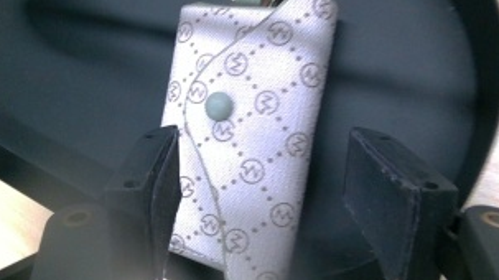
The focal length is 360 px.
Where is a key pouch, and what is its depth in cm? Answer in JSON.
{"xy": [252, 51], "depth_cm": 12.7}
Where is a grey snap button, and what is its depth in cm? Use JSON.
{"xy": [218, 102], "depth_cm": 12.7}
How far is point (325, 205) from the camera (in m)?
0.139
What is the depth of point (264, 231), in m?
0.118
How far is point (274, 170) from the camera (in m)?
0.120
